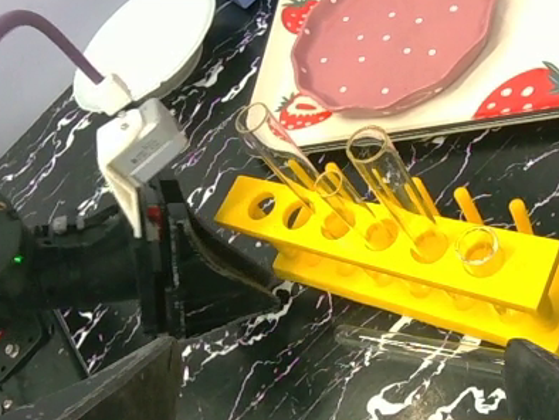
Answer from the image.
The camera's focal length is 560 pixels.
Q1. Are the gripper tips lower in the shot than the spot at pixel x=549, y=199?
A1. Yes.

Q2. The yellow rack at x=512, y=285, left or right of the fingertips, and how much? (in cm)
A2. 8.5 cm to the right.

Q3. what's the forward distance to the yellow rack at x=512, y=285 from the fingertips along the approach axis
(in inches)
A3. 3.7 in.

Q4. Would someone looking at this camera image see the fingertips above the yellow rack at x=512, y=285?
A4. No.

